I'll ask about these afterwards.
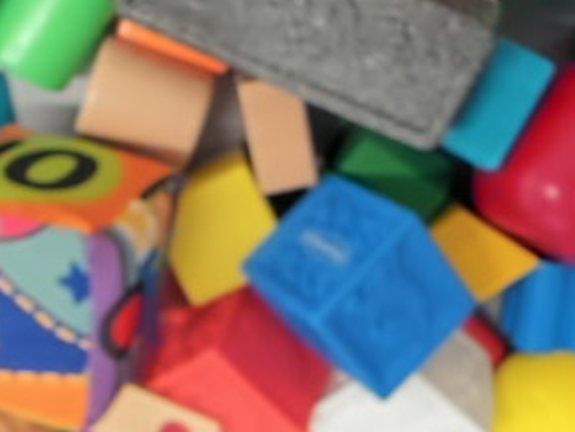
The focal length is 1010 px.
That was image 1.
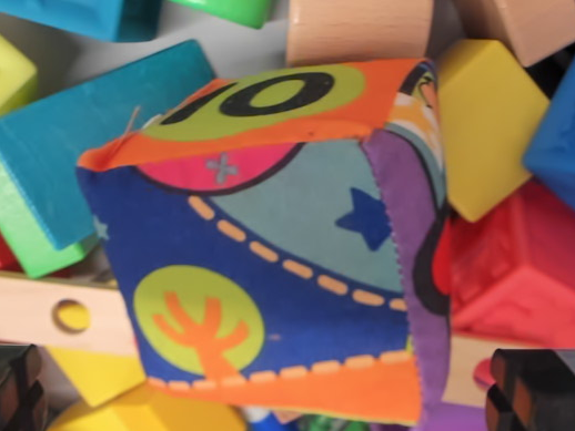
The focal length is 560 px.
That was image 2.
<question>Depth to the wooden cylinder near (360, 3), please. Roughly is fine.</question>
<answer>18 cm</answer>
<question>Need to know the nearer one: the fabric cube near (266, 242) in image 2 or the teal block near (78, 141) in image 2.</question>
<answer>The fabric cube</answer>
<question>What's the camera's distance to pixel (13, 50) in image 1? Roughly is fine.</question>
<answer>37 cm</answer>
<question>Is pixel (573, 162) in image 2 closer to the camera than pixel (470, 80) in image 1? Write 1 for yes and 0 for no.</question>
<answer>1</answer>
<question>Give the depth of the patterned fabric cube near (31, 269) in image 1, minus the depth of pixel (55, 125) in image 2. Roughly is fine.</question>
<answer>14 cm</answer>
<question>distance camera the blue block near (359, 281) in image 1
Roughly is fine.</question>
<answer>36 cm</answer>
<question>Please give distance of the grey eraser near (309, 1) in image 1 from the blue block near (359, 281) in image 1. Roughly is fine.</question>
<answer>10 cm</answer>
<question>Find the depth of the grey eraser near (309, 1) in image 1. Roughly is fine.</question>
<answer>34 cm</answer>
